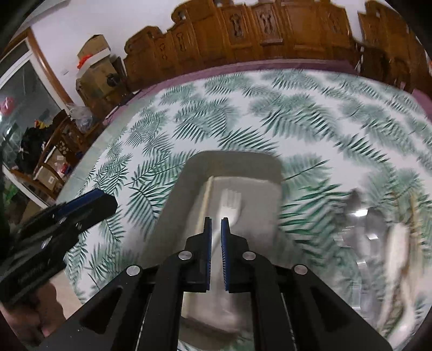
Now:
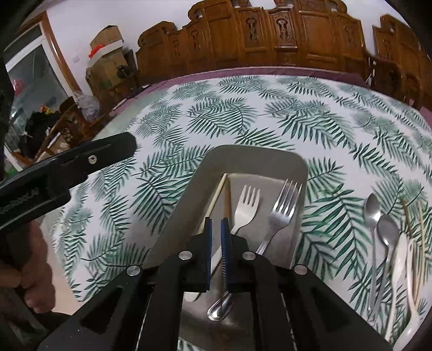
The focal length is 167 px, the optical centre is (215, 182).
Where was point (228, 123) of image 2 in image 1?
[212, 126]
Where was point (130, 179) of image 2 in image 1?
[123, 188]
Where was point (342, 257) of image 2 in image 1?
[329, 255]
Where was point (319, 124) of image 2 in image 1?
[303, 118]
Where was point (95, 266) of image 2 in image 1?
[97, 274]
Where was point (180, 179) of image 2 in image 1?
[168, 185]
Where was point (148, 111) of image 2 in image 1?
[137, 118]
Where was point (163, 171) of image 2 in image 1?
[152, 179]
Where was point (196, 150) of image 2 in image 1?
[182, 156]
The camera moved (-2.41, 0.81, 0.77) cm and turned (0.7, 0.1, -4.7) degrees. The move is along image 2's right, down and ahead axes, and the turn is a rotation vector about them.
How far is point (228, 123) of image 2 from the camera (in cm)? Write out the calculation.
Same point in image 1: (212, 126)
Lens distortion: small
With the camera's turn undone = (212, 126) rotated by (-0.7, -0.1, 4.7) degrees = (216, 128)
Shift in x = 216 - 228 = -12 px
Pixels from centre = 216 - 215 = 1 px
Depth = (focal length * move right - pixels from centre * move ahead) / shift = (167 * (-2.41) - 1 * 0.77) / (-12) = (-402.47 - 0.77) / (-12) = -403.24 / (-12) = 33.6 cm
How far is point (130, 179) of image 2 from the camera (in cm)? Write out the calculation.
Same point in image 1: (123, 188)
Lens distortion: too large to triangulate
Depth by eye ≈ 31.2 cm
